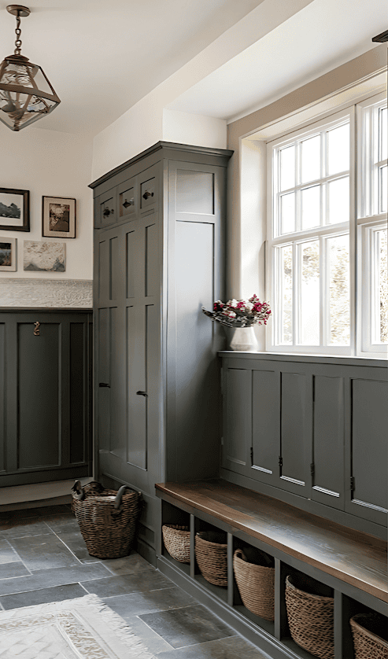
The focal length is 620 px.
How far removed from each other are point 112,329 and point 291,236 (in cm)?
161

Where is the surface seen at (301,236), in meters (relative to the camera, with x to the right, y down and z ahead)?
(0.63, -0.54, 3.58)

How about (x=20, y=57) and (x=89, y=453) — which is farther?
(x=89, y=453)

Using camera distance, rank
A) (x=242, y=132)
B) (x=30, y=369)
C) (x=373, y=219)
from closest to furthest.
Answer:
(x=373, y=219) → (x=242, y=132) → (x=30, y=369)

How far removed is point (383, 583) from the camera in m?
2.18

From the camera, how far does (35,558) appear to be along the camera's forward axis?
13.1 feet

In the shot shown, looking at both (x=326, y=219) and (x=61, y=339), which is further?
(x=61, y=339)

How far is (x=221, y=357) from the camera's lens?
13.0 feet

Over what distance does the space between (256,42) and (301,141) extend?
0.79 metres

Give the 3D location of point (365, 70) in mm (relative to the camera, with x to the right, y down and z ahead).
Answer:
(821, -1240, 2949)

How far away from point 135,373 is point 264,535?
1.74 meters

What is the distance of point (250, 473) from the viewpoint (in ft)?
11.9

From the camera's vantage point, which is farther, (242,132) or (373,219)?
(242,132)

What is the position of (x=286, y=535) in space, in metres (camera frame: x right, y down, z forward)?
(0.41, 0.92, 2.75)

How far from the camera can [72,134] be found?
204 inches

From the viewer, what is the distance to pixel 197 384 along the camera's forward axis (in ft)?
12.9

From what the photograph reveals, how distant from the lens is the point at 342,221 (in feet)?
10.7

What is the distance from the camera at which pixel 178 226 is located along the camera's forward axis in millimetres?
3877

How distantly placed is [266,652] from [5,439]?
291cm

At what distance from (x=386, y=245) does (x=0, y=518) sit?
3.65 m

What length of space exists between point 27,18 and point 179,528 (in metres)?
2.89

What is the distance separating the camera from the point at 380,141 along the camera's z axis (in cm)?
299

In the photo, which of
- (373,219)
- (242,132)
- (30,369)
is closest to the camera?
(373,219)
